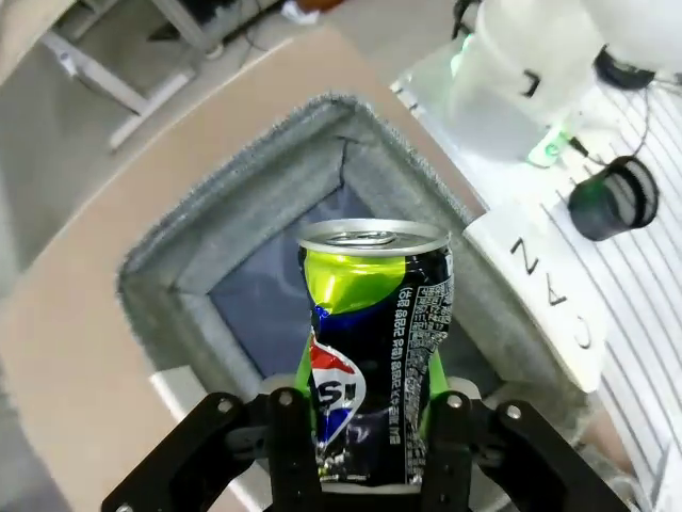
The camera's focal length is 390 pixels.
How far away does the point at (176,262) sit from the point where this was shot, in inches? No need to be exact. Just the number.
11

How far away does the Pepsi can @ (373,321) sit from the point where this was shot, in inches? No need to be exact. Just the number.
4

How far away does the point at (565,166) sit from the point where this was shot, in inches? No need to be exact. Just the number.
14

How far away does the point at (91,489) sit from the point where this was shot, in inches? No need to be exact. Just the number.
12

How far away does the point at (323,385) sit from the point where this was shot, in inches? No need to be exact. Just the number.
4

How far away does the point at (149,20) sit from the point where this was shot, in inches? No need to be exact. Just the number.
52

